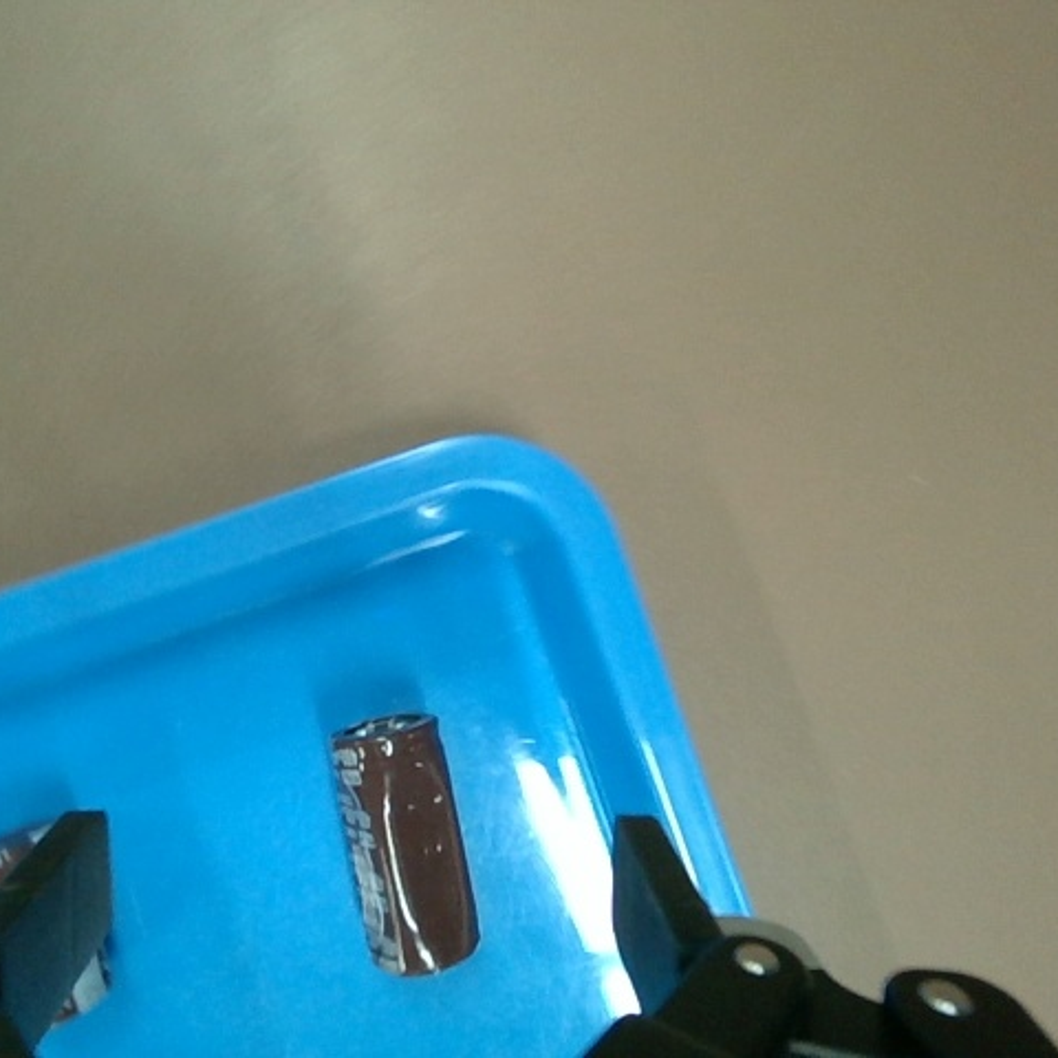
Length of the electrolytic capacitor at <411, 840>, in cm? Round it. ~6 cm
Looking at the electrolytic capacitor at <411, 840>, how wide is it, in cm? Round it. ~3 cm
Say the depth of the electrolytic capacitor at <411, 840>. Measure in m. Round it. ~0.22 m
